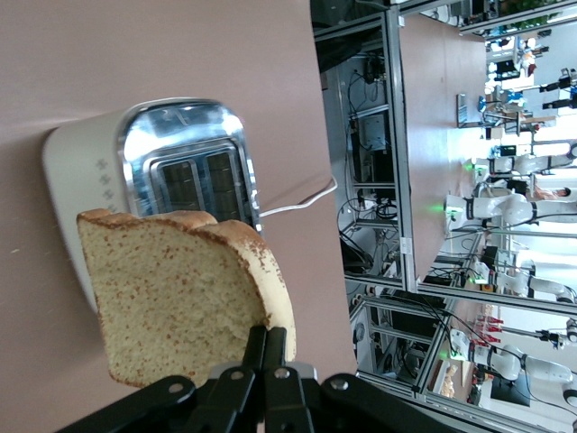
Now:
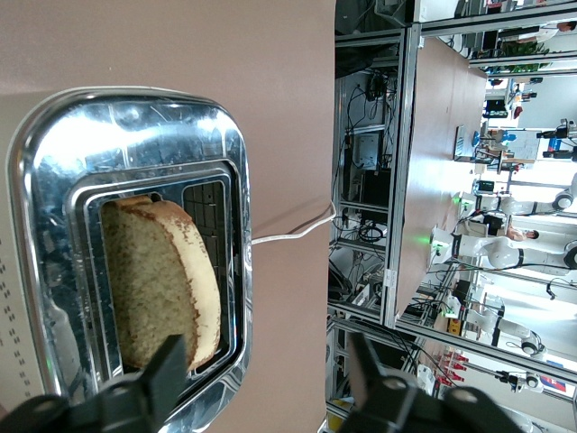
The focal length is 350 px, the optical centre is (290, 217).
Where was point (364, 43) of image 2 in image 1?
[349, 31]
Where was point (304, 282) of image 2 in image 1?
[317, 247]
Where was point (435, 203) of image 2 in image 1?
[443, 171]
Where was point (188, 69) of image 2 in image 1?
[196, 83]
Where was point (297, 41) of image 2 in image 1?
[279, 45]
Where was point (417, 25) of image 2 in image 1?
[395, 7]
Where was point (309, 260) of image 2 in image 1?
[319, 227]
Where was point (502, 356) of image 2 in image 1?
[521, 303]
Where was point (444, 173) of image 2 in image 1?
[449, 141]
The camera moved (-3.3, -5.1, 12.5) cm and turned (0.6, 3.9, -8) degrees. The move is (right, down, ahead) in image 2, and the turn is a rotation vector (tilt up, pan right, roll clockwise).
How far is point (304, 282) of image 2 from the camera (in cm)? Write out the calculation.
In image 1: (317, 247)
Lens distortion: small
With the camera's turn undone = (317, 247) rotated by (-0.6, -3.9, 8) degrees = (289, 252)
Parallax in y = 252 - 282 = -30 px
Pixels from centre = 252 - 217 = 35 px
Depth = (focal length × move down - pixels from centre × move ahead) / parallax = (350 × (-5.1) - 35 × 12.5) / (-30) = (-1785 - 437.5) / (-30) = -2222.5 / (-30) = 74.1 cm
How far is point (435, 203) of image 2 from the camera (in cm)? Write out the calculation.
In image 1: (443, 171)
Lens distortion: small
With the camera's turn undone = (443, 171) rotated by (-0.6, -3.9, 8) degrees = (420, 195)
Parallax in x = 420 - 435 = -15 px
Pixels from centre = 420 - 290 = 130 px
Depth = (focal length × move right - pixels from centre × move ahead) / parallax = (350 × (-3.3) - 130 × 12.5) / (-15) = (-1155 - 1625) / (-15) = -2780 / (-15) = 185.3 cm
